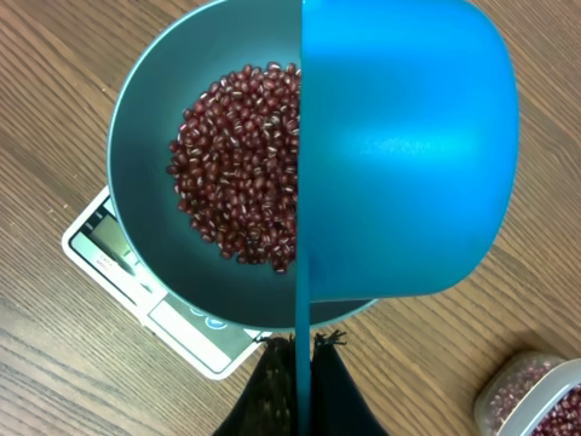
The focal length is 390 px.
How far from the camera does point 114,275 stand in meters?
0.277

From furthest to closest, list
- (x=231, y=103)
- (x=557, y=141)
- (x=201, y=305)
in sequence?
(x=557, y=141), (x=231, y=103), (x=201, y=305)

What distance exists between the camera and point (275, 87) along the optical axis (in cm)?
23.6

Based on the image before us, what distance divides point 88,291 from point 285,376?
0.873 ft

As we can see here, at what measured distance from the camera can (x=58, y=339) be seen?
295 mm

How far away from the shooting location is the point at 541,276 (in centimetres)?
30.7

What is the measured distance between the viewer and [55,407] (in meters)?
0.298

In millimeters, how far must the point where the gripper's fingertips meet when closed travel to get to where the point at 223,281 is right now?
142

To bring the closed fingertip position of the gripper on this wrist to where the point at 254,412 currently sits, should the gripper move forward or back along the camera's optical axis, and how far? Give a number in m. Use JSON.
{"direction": "back", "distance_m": 0.034}

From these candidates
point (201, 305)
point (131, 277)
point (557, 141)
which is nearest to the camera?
point (201, 305)

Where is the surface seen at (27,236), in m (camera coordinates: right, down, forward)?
(-0.187, 0.013, 0.289)

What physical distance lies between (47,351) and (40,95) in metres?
0.185

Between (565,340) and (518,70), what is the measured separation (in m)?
0.224

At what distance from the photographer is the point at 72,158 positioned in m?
0.286

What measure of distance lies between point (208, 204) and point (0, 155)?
0.539ft

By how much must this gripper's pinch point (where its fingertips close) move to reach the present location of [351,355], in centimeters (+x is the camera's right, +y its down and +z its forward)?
(4.3, 7.3, 21.0)

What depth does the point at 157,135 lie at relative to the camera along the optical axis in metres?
0.223

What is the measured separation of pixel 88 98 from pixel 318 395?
287 millimetres

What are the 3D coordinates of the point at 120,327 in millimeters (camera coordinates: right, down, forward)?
(-125, 81, 296)

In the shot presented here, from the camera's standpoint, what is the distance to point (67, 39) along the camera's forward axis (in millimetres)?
281

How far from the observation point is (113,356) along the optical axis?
0.297 metres

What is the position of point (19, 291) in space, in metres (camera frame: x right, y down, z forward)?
(-0.194, 0.053, 0.291)

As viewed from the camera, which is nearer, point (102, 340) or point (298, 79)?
point (298, 79)

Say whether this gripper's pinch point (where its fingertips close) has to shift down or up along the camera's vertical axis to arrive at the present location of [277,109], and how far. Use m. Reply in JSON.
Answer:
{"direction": "up", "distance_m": 0.099}

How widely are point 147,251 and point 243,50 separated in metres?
0.124

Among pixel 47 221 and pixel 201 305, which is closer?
pixel 201 305

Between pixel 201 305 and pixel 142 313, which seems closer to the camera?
pixel 201 305
